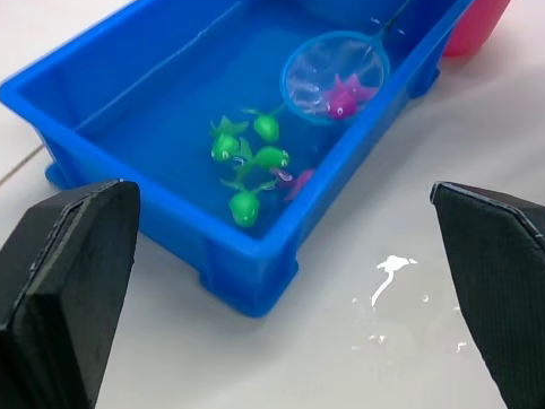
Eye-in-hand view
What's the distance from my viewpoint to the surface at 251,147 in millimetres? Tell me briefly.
Roughly 303 mm from the viewpoint.

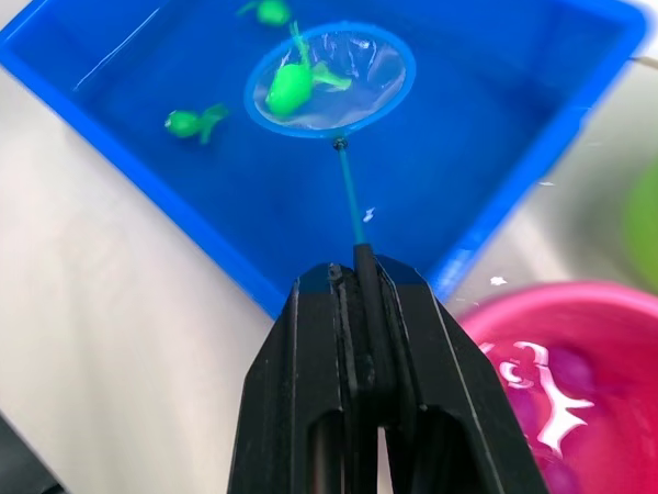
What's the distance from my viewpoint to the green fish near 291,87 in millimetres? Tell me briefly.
Roughly 192 mm from the viewpoint.

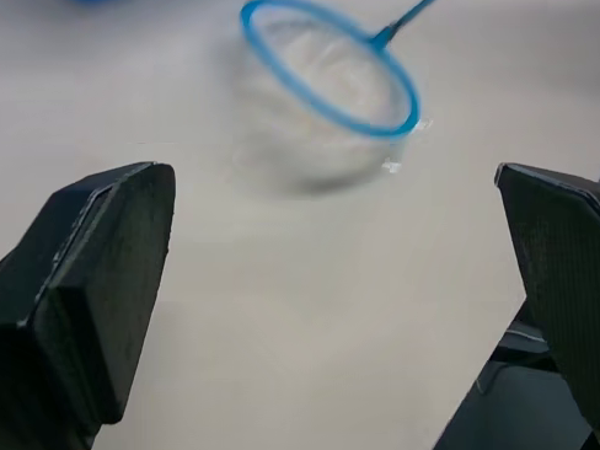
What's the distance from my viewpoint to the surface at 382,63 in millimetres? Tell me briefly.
Roughly 205 mm from the viewpoint.

